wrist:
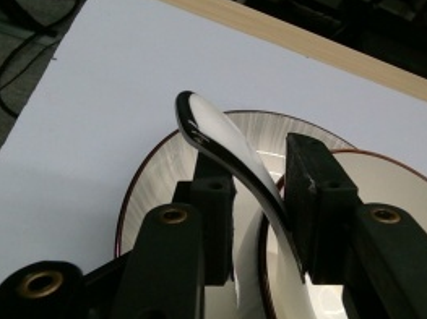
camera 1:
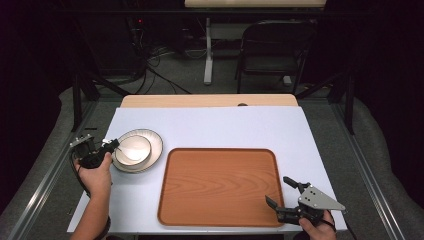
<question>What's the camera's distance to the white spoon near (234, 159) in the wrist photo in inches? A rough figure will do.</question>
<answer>4</answer>
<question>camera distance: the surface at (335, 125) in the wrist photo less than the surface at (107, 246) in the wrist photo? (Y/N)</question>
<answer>N</answer>
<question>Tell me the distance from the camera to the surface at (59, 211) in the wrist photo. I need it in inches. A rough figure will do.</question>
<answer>6</answer>
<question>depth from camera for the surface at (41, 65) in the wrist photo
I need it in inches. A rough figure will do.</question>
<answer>43</answer>
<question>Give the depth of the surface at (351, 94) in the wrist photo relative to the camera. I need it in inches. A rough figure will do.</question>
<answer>13</answer>
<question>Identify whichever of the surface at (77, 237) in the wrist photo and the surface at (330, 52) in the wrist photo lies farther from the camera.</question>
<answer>surface at (330, 52) in the wrist photo</answer>
